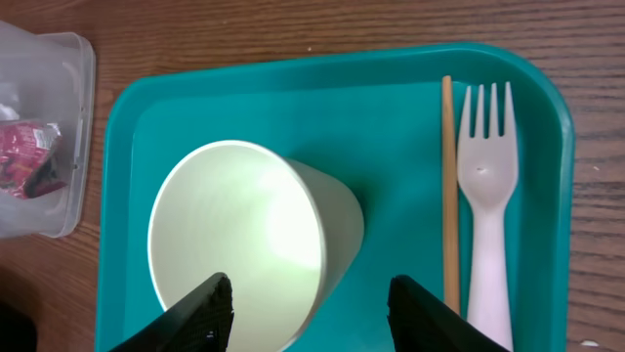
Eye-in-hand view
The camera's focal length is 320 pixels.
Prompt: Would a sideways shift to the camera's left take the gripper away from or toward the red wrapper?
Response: toward

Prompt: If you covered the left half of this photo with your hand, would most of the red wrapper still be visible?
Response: no

